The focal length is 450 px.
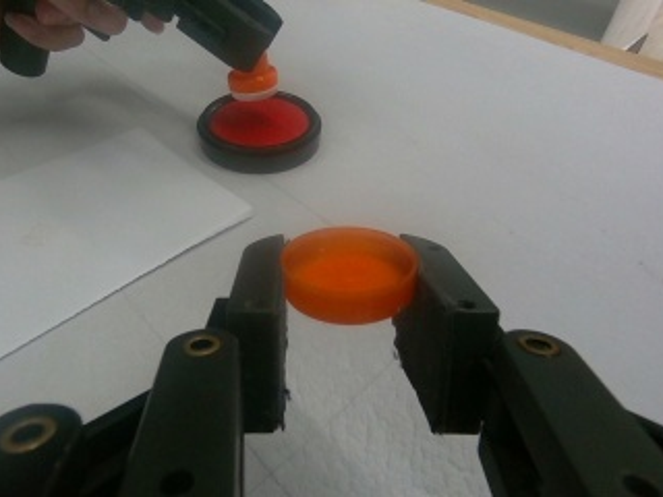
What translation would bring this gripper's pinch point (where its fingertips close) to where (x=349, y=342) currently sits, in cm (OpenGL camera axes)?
(0.5, -2.8, -5.5)

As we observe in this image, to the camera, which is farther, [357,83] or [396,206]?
[357,83]

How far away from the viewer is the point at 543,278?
19.8cm

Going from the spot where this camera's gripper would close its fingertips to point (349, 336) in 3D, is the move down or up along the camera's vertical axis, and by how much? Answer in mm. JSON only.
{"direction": "down", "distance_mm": 26}

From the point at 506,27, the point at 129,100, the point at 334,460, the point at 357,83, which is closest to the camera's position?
the point at 334,460

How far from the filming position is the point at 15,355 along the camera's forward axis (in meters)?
0.152

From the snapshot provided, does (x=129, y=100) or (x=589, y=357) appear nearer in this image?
(x=589, y=357)

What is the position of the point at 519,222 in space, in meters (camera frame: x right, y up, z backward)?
(0.090, 0.012, -0.222)

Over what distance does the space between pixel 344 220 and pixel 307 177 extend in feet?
0.125

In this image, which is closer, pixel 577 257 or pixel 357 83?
pixel 577 257

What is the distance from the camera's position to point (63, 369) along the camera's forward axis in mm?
150

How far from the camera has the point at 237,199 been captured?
0.716 feet

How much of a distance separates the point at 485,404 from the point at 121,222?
0.593 ft

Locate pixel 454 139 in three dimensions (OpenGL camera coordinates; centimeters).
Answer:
(7.2, 6.4, -27.0)

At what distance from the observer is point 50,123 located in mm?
256

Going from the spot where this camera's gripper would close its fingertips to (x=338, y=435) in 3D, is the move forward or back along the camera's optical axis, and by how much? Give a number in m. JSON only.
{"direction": "forward", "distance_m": 0.031}

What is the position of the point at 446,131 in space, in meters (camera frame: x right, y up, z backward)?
(0.069, 0.070, -0.276)

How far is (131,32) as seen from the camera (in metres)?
0.352

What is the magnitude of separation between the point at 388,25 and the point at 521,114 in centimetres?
16.1

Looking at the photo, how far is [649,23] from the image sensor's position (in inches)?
71.87

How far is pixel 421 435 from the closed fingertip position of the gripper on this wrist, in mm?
68

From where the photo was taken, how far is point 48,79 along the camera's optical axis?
292 mm

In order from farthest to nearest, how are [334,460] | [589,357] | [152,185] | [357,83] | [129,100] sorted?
[357,83], [129,100], [152,185], [589,357], [334,460]

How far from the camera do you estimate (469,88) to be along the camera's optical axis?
31.8 centimetres

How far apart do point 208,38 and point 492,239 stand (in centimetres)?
16.1

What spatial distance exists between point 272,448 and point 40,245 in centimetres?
13.6

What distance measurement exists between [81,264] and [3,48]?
14.5 cm
